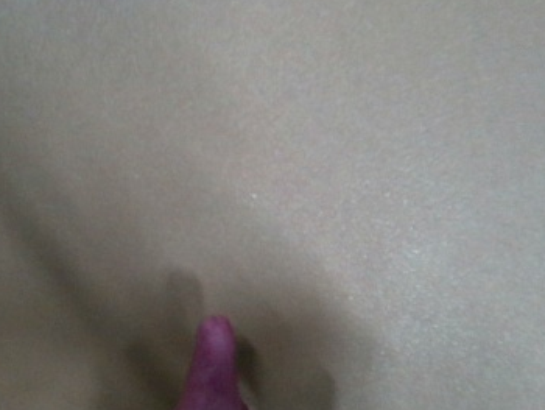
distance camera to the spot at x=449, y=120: 0.144 metres
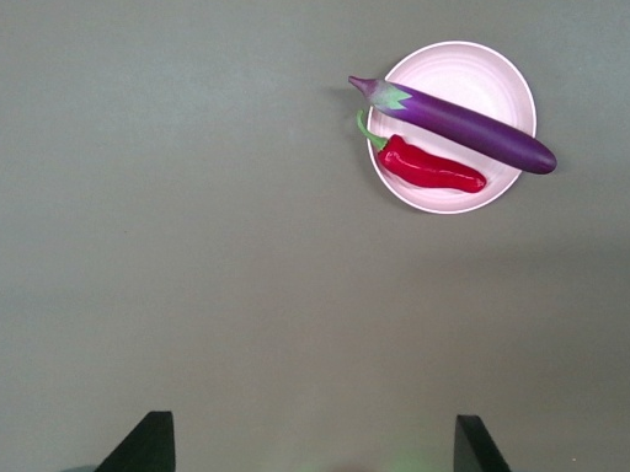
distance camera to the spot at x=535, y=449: 0.671 metres
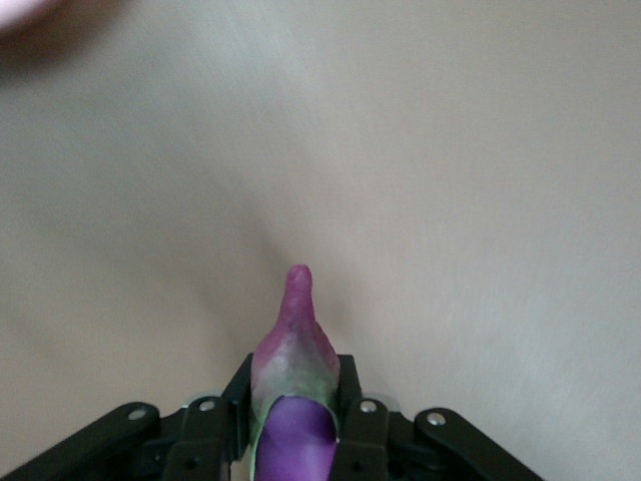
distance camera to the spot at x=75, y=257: 0.208 metres
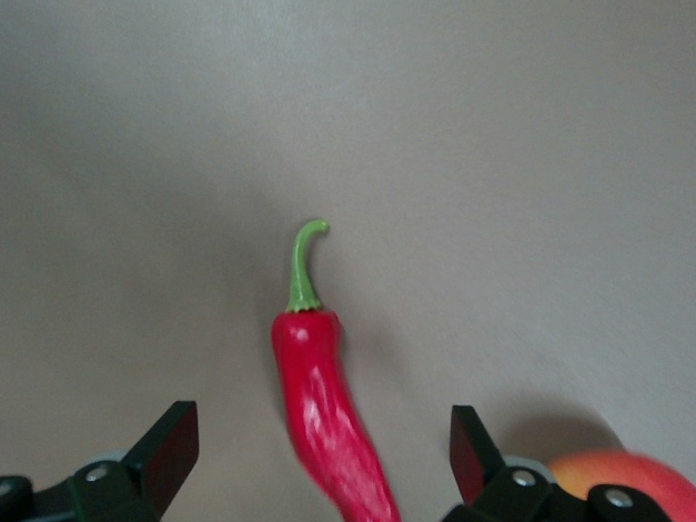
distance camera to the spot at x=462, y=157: 0.228 metres
